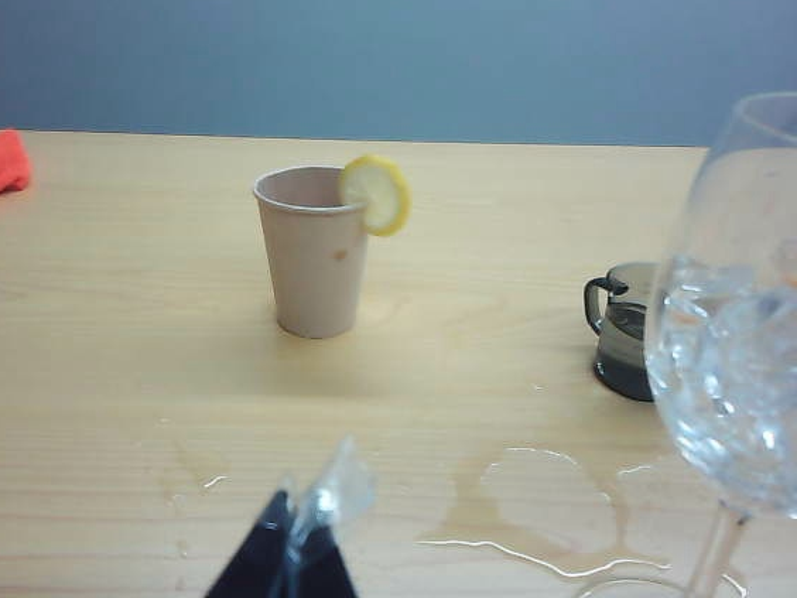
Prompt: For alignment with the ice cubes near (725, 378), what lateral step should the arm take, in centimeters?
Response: 9.8 centimeters to the right

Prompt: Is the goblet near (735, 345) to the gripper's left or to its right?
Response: right

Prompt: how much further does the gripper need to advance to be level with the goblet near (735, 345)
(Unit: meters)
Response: 0.061 meters

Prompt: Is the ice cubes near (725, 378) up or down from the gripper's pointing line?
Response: down

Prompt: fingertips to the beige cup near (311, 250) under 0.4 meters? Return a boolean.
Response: true

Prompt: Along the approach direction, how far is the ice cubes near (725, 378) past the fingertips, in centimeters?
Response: 5.9 centimeters

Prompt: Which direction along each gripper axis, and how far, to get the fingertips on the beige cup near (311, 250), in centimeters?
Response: 2.0 centimeters to the left, 9.7 centimeters down, 26.5 centimeters forward

